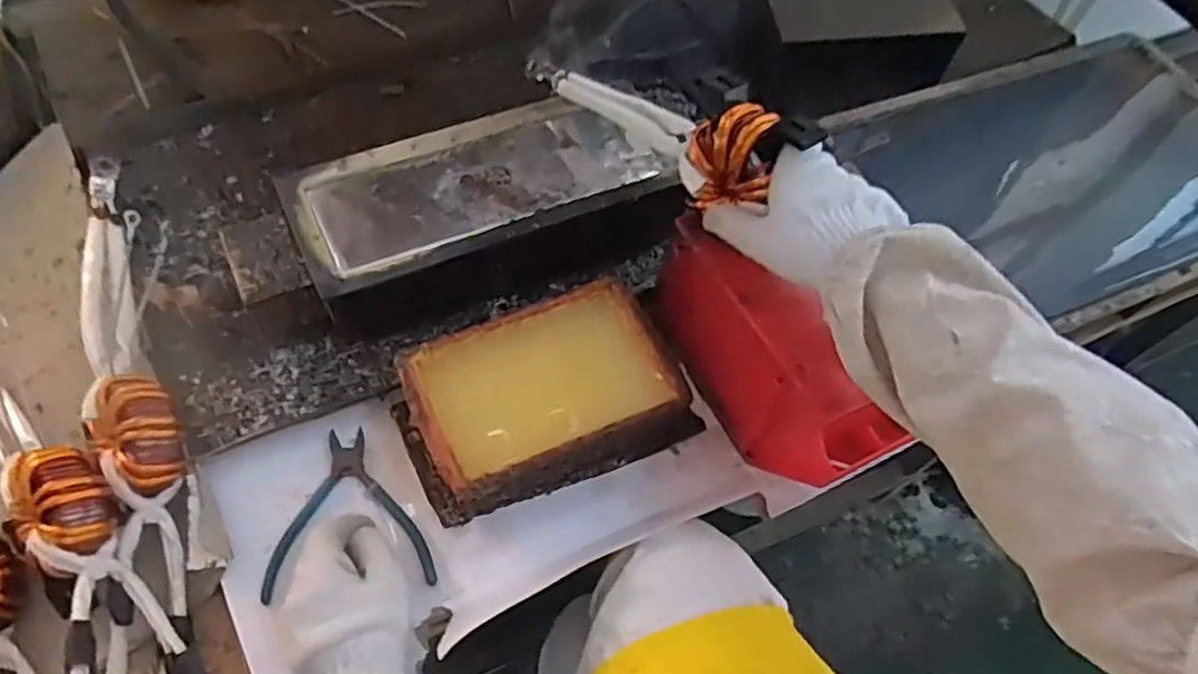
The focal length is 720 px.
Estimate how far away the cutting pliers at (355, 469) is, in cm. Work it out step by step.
Opposite edges: (262, 580), (438, 580)
Real size parallel to the image plane ~ 14.1 cm
Size in pixels = 438 - 262 = 176 px
Distance = focal length * real size / size in pixels = 720 * 14.1 / 176 = 57.7 cm
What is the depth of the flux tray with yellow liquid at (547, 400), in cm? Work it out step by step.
Opposite edges: (407, 452), (672, 356)
Real size parallel to the image plane ~ 22.9 cm
Size in pixels = sqrt((672 - 407)**2 + (452 - 356)**2) = 282 px
Distance = focal length * real size / size in pixels = 720 * 22.9 / 282 = 58.5 cm
